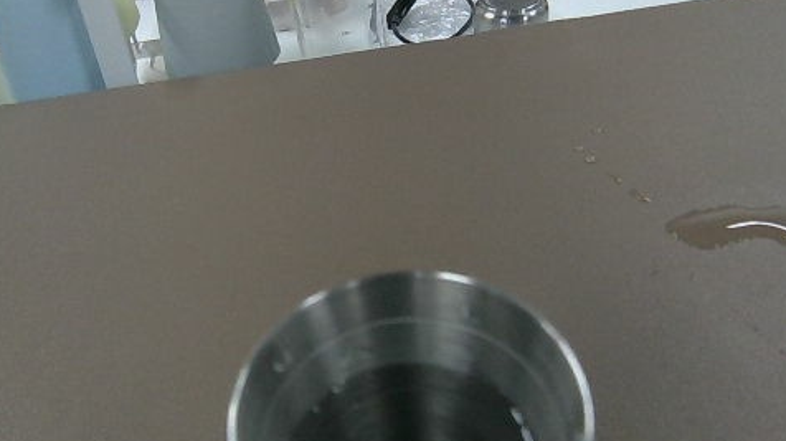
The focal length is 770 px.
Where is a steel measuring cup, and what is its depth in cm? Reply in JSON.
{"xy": [411, 438], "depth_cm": 13.3}
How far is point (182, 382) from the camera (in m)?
0.26
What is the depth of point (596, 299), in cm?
26.5
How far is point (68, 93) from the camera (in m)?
0.47
